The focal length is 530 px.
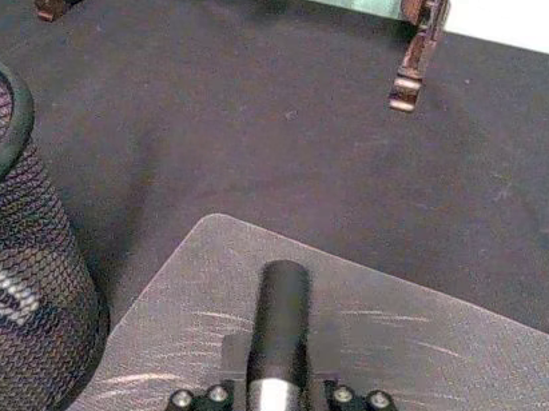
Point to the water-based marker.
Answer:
(279, 326)

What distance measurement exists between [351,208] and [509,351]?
0.280 feet

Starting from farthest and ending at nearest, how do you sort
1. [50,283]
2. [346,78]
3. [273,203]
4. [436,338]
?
[346,78]
[273,203]
[436,338]
[50,283]

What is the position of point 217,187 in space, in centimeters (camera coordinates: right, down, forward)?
(-2.7, -0.9, 24.8)

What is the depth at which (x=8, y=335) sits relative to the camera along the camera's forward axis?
0.461ft

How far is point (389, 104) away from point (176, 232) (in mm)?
144

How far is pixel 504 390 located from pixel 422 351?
0.029 m

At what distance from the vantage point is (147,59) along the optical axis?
323mm

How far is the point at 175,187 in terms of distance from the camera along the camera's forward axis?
0.810 feet

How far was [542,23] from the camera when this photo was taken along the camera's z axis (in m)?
0.328

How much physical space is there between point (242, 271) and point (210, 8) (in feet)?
0.759

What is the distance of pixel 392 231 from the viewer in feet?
0.762

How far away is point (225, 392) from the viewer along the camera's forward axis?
5.53 inches

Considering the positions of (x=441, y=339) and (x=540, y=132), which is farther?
(x=540, y=132)

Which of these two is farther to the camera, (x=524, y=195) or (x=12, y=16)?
(x=12, y=16)

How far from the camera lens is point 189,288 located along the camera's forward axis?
208 millimetres

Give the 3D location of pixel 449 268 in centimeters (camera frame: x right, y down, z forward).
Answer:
(7.2, 2.6, 21.9)

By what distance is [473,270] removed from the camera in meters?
0.219
